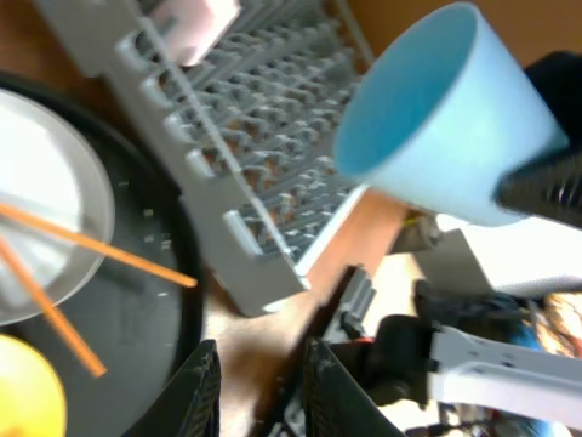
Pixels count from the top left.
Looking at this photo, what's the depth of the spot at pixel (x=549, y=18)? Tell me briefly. 65.5cm or so.
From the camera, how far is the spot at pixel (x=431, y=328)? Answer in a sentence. The spot at pixel (x=431, y=328) sits about 43.3cm away.
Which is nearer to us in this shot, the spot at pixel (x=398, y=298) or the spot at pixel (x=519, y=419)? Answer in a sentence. Pretty sure it's the spot at pixel (x=519, y=419).
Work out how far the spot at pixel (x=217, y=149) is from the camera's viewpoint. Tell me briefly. Somewhere near 37.2cm.
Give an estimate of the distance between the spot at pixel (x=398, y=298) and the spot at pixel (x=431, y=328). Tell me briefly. Around 209.4cm, point to point.
